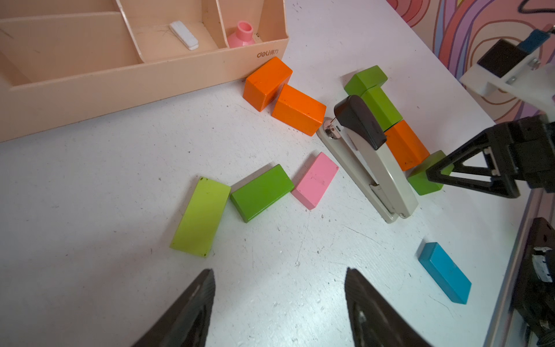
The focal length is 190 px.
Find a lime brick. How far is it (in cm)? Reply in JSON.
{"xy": [425, 187], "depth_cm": 26.8}
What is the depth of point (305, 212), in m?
0.211
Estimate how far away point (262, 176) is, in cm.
19.4
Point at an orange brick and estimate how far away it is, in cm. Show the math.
Location: (264, 83)
Opposite edges: (248, 102), (283, 63)
Size in pixels = sqrt((283 - 248)^2 + (102 - 63)^2) = 52 px
Real size ≈ 6.4 cm
Depth = focal length * real size / size in pixels = 190 * 6.4 / 52 = 23.4 cm
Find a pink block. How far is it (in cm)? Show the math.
Location: (313, 186)
Opposite edges: (301, 202), (331, 160)
Size in pixels = sqrt((331 - 301)^2 + (202 - 160)^2) = 52 px
Real size ≈ 6.1 cm
Depth = focal length * real size / size in pixels = 190 * 6.1 / 52 = 22.3 cm
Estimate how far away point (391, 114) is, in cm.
27.7
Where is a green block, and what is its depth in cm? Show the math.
Location: (253, 198)
Opposite edges: (237, 209), (287, 175)
Size in pixels = sqrt((287 - 237)^2 + (209 - 175)^2) = 60 px
Real size ≈ 6.0 cm
Depth = focal length * real size / size in pixels = 190 * 6.0 / 60 = 19.0 cm
